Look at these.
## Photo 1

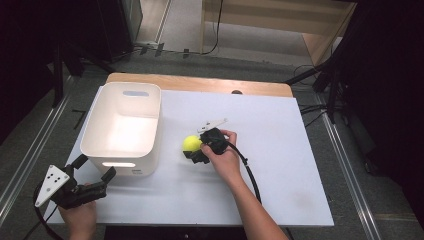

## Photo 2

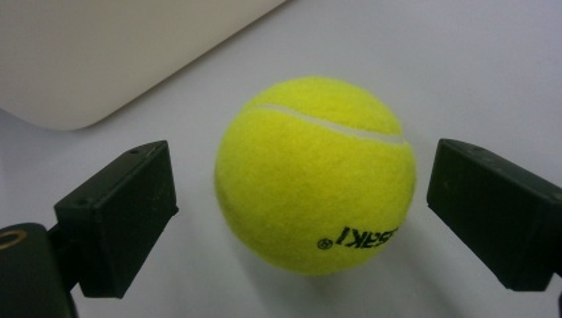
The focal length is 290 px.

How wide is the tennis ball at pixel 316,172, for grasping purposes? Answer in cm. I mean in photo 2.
Probably around 6 cm.

